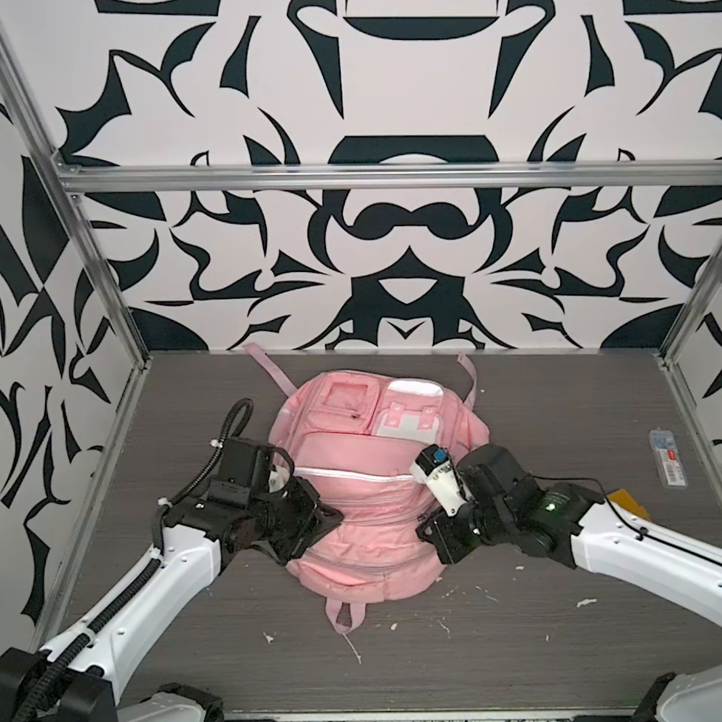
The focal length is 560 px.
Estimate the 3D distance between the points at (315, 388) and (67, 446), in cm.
45.8
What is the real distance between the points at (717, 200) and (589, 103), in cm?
33.4
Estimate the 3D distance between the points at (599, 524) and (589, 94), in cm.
69.3
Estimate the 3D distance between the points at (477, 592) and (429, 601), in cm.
8.0
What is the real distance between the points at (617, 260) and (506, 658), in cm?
78.1
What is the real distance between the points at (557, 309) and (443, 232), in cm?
32.3
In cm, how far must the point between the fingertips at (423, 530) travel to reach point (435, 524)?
11.2
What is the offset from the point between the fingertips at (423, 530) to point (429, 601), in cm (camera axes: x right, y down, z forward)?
1.5, 12.8, 6.5
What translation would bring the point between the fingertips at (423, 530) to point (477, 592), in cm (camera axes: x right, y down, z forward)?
9.4, 11.6, 7.6
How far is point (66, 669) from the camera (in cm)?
43.0
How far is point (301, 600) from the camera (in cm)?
88.6
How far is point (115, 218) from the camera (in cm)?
102.5
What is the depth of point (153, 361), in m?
1.254
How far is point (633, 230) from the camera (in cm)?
105.2
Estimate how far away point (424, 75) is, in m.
0.853
